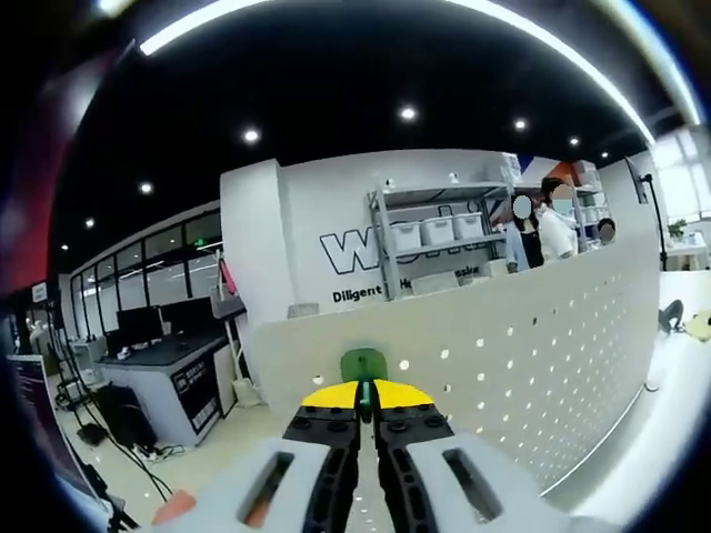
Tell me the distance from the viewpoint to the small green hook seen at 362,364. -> around 116 millimetres
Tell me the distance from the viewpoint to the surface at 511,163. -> around 2200 millimetres
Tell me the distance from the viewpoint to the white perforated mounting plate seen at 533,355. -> around 135 millimetres
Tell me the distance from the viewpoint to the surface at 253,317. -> around 2208 millimetres
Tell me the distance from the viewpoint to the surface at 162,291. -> around 2773 millimetres
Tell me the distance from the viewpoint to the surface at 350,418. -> around 74 millimetres
